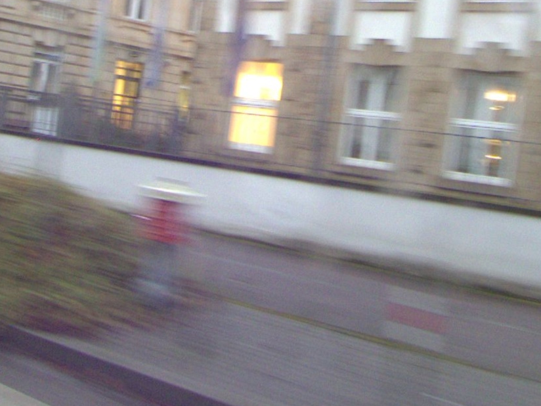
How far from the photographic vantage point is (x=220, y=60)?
656 inches

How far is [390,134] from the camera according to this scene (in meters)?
15.4

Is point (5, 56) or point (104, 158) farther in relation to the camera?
point (5, 56)

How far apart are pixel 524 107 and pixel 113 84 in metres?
16.5

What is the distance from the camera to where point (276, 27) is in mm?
15963

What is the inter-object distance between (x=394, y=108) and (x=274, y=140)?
2960mm

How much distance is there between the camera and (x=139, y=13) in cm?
2908

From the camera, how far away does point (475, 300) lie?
25.2ft

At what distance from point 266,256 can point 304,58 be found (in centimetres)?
796

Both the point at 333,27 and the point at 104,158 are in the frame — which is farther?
the point at 333,27

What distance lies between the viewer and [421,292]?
26.1 ft

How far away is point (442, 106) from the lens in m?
14.1

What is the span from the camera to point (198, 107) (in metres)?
16.8

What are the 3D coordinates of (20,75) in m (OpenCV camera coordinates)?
(-9.16, -4.46, 22.90)

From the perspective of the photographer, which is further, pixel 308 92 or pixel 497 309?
pixel 308 92

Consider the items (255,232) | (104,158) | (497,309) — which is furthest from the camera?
(104,158)

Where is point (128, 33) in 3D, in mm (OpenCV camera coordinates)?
(-5690, -6510, 25194)

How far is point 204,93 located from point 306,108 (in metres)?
2.97

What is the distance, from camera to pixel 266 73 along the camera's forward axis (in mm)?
16767

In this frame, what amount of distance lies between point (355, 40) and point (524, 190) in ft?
15.9

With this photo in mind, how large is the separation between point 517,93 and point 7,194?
36.5 feet

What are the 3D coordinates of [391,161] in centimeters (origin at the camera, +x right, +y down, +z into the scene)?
(282, -94, 1540)

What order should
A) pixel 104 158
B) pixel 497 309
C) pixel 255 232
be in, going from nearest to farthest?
1. pixel 497 309
2. pixel 255 232
3. pixel 104 158
